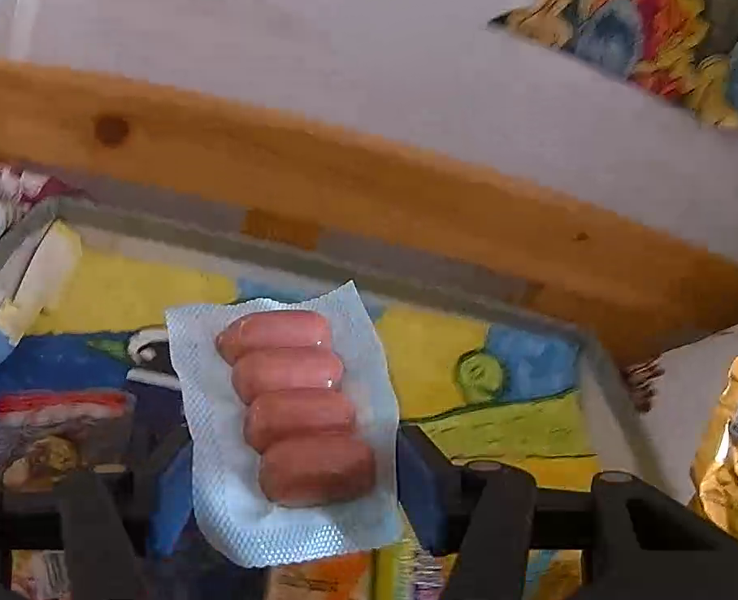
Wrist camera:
Looking at this photo, would you say pixel <53, 520> is nearer to the camera than pixel <361, 164>? Answer in JSON.
=> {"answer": true}
Find the distance between pixel <441, 121> and the camera. Report lengths in centimeters. Answer in JSON.
=> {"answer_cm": 39.5}
Give the 3D distance separating pixel <363, 368> and pixel <441, 121>. Report lengths in centimeters. Answer in JSON.
=> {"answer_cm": 26.6}
Please give distance of pixel <53, 520> from pixel <544, 245>. Report lengths in centimeters. Answer in JSON.
=> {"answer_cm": 33.2}
Quick one: depth of pixel <363, 368>? Report lengths in centimeters. Answer in JSON.
=> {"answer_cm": 17.5}
Tell me the distance from the camera to pixel <544, 245>. Report lengths in centimeters. Answer in JSON.
=> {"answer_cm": 36.6}
What's the depth of pixel <601, 80> in this frame? Report lengths in centimeters. Answer in JSON.
=> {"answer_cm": 39.3}
From the camera, how far is pixel <225, 483>? Report lengths in centimeters. Answer in JSON.
=> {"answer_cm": 14.3}
